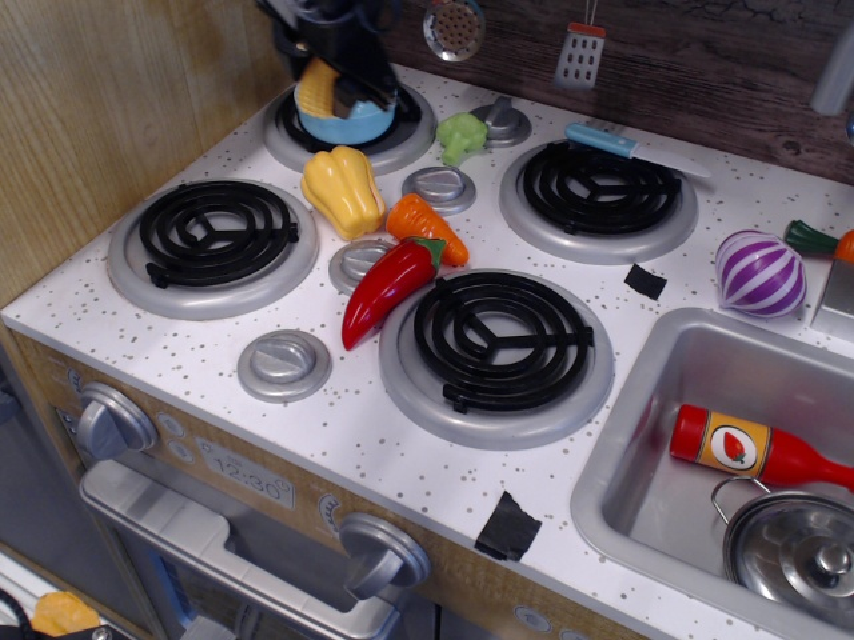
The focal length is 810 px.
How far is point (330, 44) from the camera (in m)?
0.436
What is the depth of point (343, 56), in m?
0.458
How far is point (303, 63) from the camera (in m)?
0.515
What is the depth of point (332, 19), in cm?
40.9
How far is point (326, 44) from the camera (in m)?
0.440
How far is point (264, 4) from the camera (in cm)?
47.5
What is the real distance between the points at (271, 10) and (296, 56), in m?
0.032
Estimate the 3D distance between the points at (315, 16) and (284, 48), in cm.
7.4
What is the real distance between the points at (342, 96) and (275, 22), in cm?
5.6
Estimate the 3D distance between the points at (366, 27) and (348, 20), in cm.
4.9
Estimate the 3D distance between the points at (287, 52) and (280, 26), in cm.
1.7
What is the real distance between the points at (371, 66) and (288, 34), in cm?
5.6
